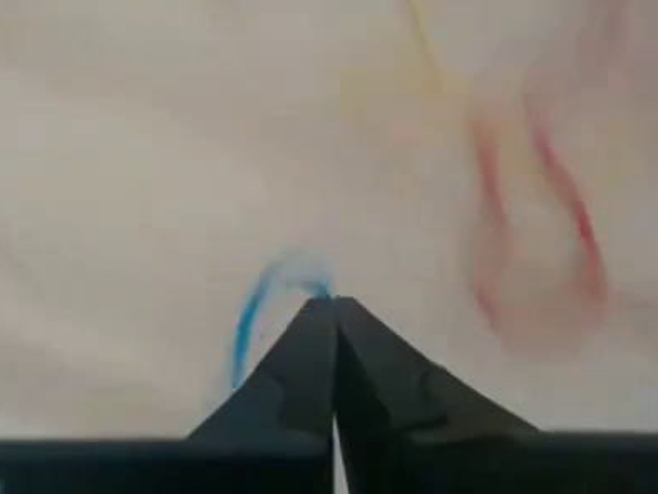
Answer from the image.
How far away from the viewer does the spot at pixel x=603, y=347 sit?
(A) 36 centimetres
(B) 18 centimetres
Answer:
B
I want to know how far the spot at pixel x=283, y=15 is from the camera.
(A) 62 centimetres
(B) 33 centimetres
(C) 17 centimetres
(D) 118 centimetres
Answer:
C
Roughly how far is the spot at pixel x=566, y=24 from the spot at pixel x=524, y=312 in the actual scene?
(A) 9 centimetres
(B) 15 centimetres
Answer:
A
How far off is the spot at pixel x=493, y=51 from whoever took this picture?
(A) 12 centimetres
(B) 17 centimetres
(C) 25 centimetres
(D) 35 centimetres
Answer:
B
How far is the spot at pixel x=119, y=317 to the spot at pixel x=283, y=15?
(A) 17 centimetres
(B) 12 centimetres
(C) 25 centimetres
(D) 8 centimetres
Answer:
B
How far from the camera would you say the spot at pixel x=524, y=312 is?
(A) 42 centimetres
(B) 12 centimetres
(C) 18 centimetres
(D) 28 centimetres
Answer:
C
